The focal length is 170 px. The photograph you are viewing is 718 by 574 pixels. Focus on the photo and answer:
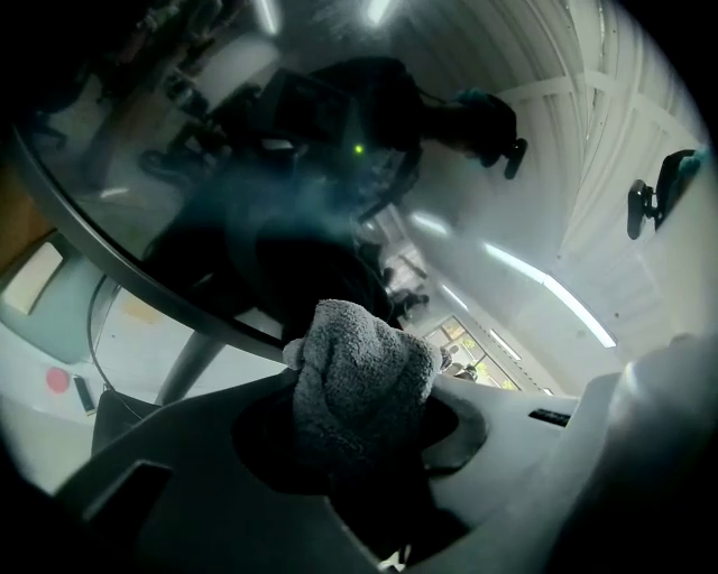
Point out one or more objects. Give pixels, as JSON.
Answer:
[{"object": "TV screen", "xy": [282, 168]}, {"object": "cloth", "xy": [360, 370]}]

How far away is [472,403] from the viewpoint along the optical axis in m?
0.060
